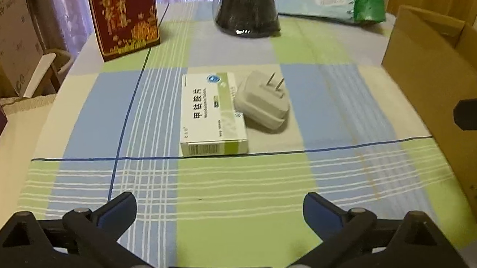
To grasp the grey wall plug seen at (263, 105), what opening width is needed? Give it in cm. 6.2 cm
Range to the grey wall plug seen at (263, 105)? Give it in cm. 29.7 cm
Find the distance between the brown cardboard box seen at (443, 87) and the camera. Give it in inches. 10.8 in
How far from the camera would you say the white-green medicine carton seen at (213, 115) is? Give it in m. 0.303 m
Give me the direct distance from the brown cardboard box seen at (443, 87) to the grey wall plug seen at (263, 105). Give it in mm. 266 mm
